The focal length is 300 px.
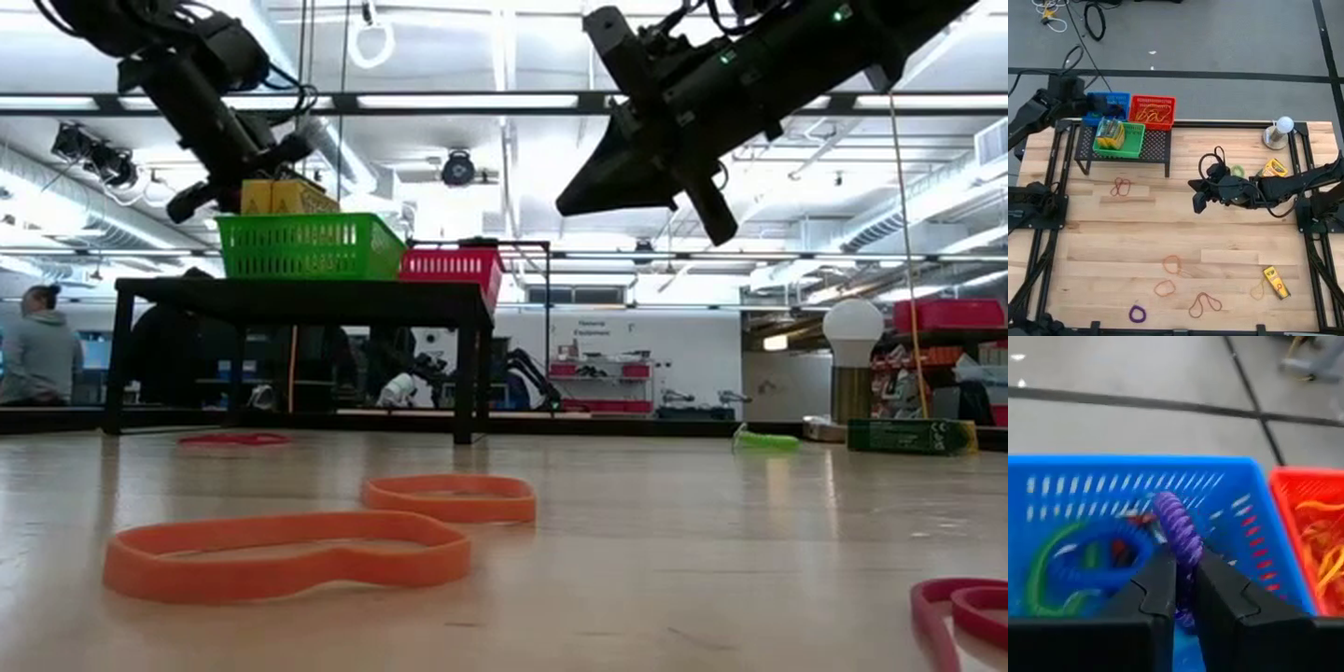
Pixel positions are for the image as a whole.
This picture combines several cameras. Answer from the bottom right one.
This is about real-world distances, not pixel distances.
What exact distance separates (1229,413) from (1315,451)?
696mm

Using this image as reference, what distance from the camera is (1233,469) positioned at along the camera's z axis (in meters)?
0.191

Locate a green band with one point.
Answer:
[1042,567]

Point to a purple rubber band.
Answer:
[1180,526]

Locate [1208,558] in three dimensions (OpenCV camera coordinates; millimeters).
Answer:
(9, 16, 91)

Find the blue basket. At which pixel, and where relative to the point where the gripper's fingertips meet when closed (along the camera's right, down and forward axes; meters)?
[1022,484], offset (-0.075, -0.029, 0.027)

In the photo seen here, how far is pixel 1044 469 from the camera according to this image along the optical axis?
136 mm

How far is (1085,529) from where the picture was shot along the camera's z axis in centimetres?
17.9

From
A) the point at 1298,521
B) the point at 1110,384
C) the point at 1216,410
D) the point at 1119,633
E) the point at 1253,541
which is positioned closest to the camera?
the point at 1119,633

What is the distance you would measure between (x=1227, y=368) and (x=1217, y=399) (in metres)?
0.373

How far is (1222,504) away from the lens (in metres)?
0.211

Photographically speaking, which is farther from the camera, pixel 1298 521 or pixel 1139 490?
pixel 1298 521

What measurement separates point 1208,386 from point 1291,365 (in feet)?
3.116

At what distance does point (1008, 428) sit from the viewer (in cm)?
125.8

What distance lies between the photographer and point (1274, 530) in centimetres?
18.2

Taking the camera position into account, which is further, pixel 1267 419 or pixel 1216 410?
pixel 1267 419

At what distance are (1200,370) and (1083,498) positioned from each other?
6.807ft

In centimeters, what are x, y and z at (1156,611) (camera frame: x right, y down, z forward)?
(-0.4, 2.2, 6.1)

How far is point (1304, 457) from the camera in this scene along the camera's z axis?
6.811ft

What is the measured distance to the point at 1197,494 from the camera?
0.208 m

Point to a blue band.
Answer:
(1102, 555)
